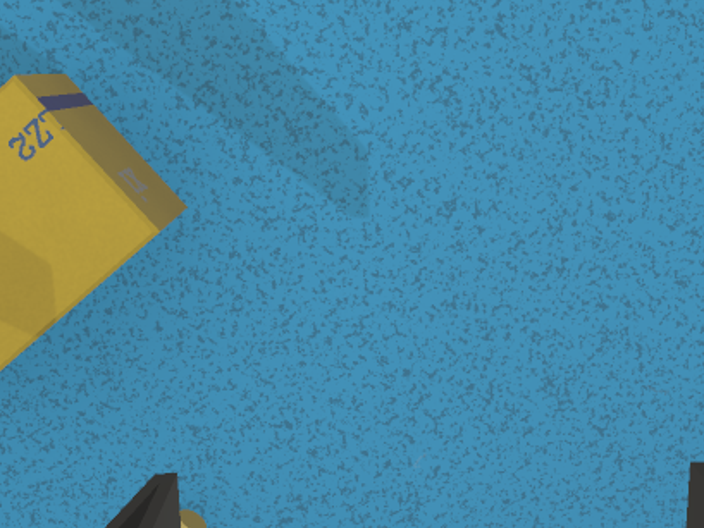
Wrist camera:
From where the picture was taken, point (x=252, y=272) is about 183 mm away.
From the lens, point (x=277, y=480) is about 194 mm away.
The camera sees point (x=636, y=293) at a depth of 184 mm.
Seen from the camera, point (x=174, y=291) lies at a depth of 183 mm.
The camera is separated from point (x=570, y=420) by 191 mm.
